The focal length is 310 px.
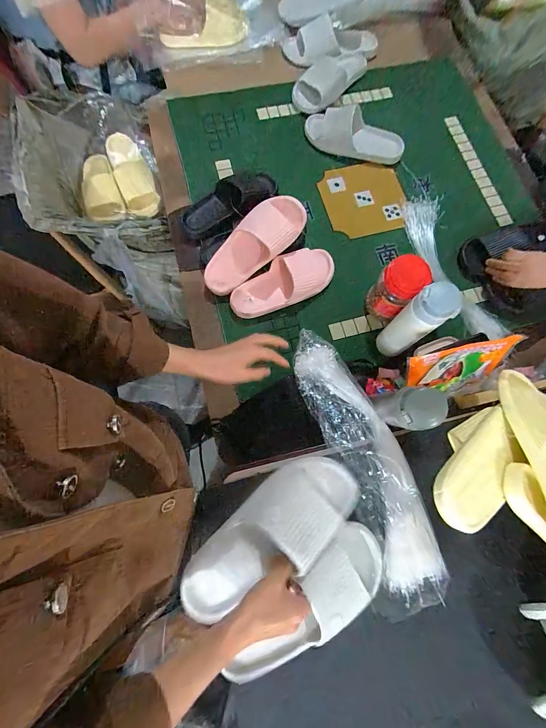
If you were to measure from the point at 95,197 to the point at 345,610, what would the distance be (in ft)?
3.683

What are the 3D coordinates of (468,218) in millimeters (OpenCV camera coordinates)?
(517, -383, 808)

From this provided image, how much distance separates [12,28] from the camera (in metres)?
0.858

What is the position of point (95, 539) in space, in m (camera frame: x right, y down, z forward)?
(-0.149, 0.147, 0.256)

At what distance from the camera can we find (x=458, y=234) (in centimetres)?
79.6

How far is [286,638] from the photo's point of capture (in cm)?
43.7

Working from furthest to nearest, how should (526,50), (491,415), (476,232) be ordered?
(526,50)
(476,232)
(491,415)

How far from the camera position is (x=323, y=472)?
46.4 centimetres

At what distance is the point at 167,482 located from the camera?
1.163 feet

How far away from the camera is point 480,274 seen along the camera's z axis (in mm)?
747

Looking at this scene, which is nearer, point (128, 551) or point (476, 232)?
point (128, 551)

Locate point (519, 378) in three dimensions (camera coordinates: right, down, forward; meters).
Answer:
(0.422, 0.024, 0.524)

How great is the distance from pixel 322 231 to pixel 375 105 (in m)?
0.511

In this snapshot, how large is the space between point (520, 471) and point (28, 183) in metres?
1.192

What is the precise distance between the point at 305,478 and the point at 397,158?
2.991ft

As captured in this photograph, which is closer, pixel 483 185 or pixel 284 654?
pixel 284 654

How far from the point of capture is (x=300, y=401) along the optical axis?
0.623m

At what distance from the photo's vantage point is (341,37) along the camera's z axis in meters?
1.107

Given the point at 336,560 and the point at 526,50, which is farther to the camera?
the point at 526,50

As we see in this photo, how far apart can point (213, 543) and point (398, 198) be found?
2.971 ft

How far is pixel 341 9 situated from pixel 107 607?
1.601m

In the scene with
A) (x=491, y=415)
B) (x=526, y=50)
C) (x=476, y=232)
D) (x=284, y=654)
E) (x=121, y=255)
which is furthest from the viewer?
(x=526, y=50)

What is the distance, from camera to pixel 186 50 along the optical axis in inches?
38.20
